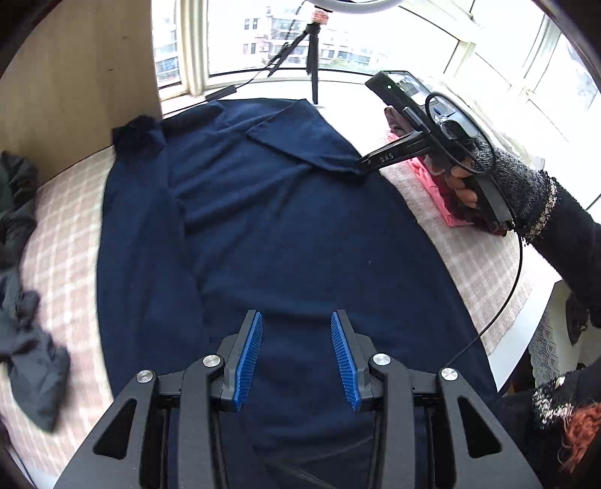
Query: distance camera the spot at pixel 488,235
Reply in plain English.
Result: The spot at pixel 488,235 sits about 0.320 meters away.
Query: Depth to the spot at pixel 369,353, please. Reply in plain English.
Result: Maybe 0.081 meters.
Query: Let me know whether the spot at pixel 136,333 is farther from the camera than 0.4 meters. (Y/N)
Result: N
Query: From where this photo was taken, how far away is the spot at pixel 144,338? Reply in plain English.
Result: Roughly 0.177 meters from the viewpoint.
